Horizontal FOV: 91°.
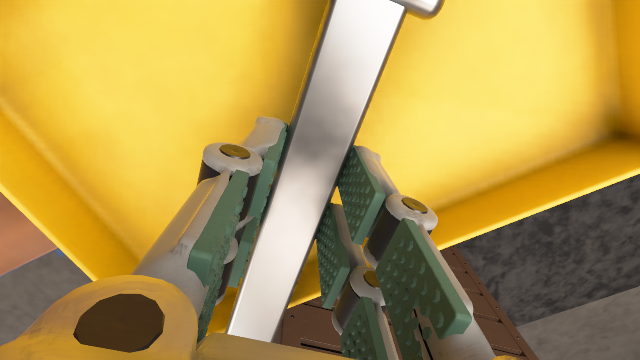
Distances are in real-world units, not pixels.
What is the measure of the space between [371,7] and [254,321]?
157 millimetres

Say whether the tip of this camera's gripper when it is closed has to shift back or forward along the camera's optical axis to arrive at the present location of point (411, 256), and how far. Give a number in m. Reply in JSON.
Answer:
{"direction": "back", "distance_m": 0.052}

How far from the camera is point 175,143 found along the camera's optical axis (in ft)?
0.55

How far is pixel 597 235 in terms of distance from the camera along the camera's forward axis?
1.24m

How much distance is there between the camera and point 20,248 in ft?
0.65

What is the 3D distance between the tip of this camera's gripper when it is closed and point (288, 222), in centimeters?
2.0

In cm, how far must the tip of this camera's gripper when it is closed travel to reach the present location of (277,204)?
1.6

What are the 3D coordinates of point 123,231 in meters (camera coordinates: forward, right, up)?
(0.190, -0.118, -0.031)

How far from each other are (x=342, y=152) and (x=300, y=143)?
0.058 feet

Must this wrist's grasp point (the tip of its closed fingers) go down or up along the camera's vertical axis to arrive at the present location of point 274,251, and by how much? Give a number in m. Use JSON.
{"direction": "down", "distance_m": 0.025}

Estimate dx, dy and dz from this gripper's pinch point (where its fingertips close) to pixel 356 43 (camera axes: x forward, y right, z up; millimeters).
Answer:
(-15, 20, 58)

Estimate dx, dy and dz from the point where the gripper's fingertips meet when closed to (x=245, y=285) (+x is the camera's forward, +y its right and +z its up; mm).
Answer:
(30, -30, -44)

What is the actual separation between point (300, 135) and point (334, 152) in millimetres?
16

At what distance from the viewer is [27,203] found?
14.9 cm

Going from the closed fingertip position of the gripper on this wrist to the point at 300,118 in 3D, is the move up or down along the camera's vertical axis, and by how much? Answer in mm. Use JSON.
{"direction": "up", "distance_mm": 34}

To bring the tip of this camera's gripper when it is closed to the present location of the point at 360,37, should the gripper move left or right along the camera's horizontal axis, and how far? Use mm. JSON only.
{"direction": "right", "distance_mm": 22}

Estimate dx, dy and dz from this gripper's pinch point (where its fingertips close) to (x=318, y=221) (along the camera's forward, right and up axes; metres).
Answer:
(0.016, 0.006, -0.010)

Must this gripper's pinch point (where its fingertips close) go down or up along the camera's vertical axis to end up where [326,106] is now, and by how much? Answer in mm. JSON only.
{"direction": "up", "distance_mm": 38}

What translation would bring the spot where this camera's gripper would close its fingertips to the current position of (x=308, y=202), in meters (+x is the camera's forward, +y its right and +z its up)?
(0.012, 0.002, -0.001)

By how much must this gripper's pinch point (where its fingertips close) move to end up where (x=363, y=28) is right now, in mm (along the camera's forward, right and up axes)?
(-17, 22, 63)
